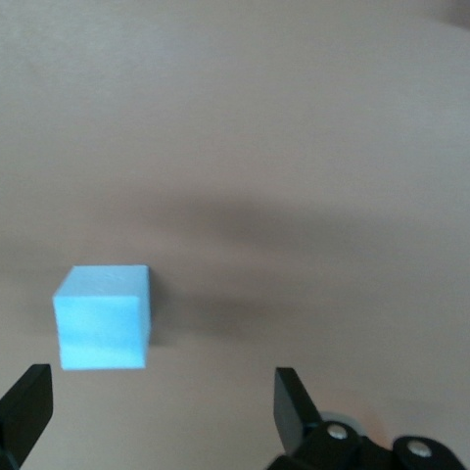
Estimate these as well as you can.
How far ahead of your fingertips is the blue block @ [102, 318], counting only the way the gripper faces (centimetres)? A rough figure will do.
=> 11 cm
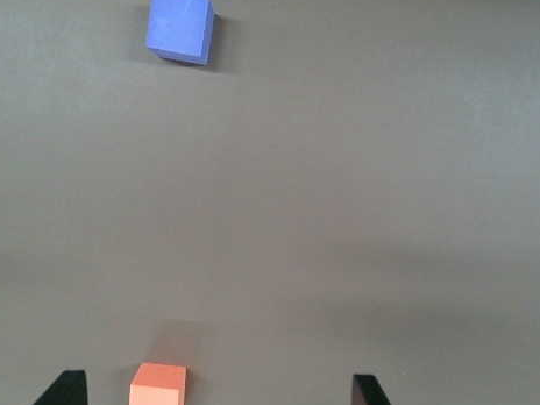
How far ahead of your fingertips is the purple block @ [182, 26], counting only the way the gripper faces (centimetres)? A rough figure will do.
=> 34 cm
